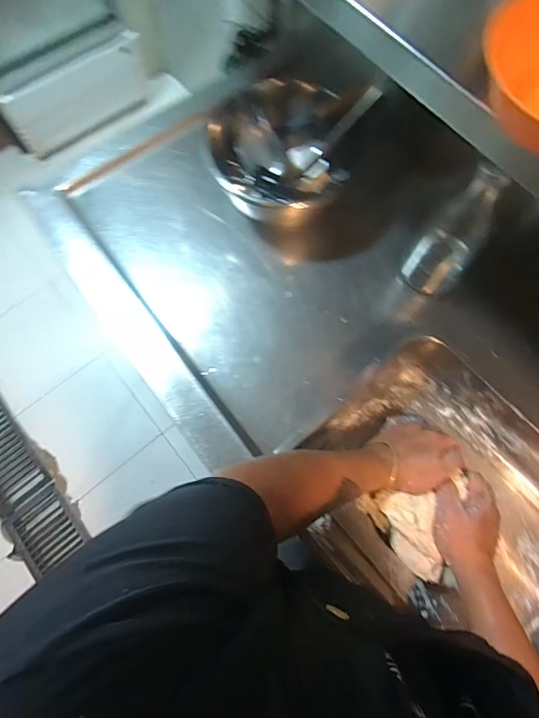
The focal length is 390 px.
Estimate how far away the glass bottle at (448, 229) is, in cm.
58.0
